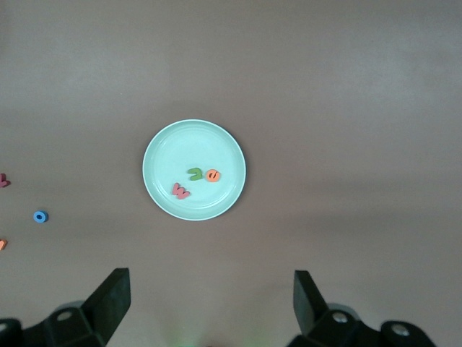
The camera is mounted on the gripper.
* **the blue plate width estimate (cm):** 19.9
